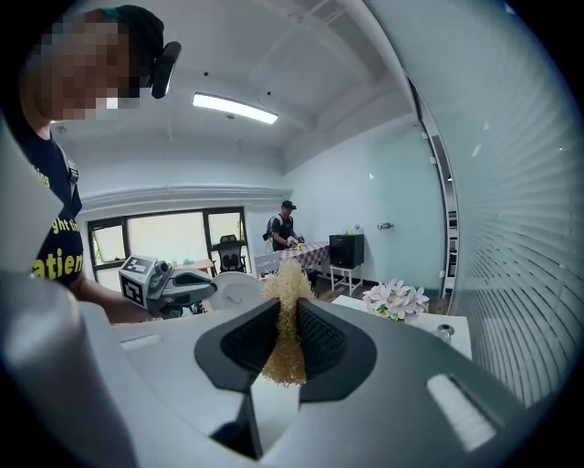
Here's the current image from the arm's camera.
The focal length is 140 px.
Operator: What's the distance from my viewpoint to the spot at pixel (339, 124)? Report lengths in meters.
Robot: 2.12
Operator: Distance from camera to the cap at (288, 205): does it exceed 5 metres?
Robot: no
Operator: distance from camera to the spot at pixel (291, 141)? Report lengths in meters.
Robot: 3.19
